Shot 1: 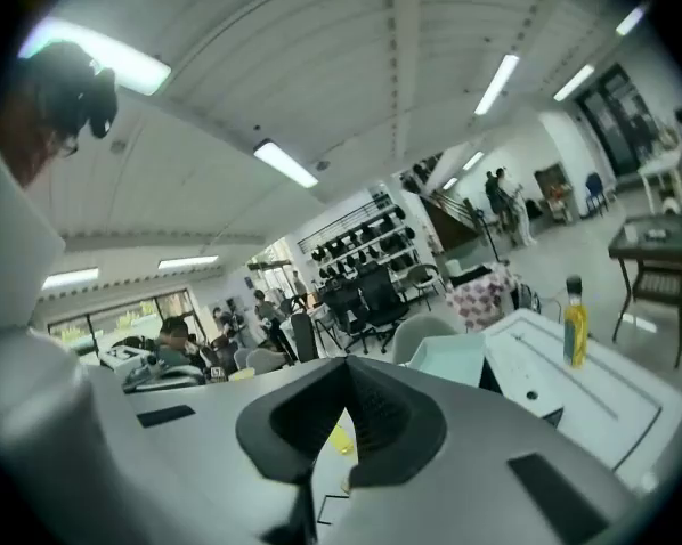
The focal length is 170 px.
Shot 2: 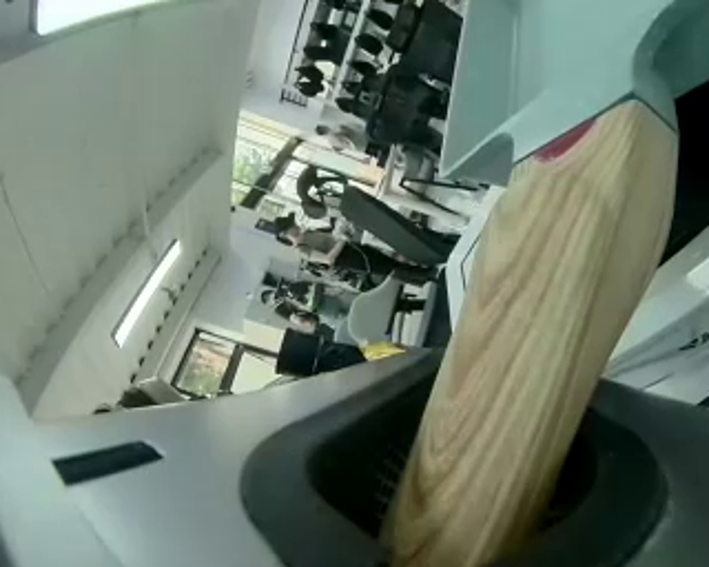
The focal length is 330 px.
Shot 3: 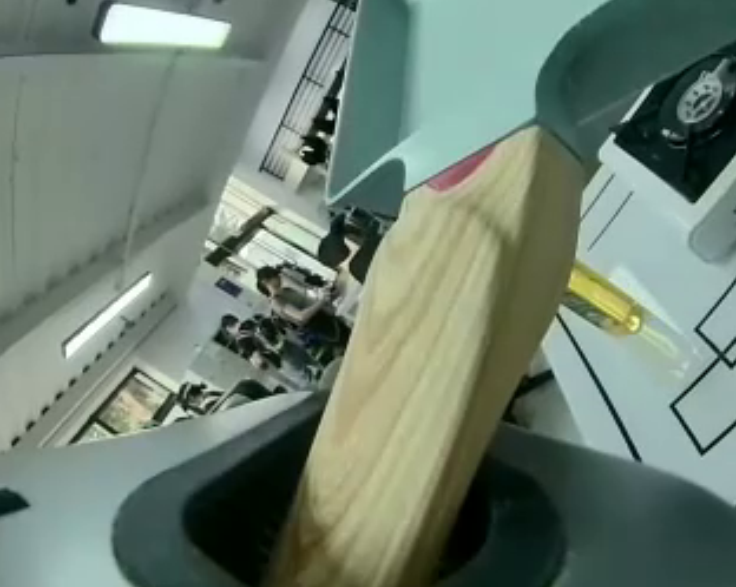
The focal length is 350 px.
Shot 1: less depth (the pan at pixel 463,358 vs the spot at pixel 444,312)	The pan at pixel 463,358
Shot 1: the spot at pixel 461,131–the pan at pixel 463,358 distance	4.90 m
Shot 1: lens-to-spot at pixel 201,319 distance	3.66 m
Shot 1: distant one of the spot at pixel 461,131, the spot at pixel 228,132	The spot at pixel 461,131
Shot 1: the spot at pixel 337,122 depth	1.82 m
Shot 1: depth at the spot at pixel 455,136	2.86 m
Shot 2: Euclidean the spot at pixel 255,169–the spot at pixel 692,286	5.21 m
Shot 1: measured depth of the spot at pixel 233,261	4.37 m
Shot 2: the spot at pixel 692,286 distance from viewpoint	0.08 m
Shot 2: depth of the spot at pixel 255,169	4.78 m
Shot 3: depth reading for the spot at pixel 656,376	0.35 m
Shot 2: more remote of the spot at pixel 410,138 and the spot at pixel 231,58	The spot at pixel 231,58
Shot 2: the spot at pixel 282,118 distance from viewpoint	4.70 m
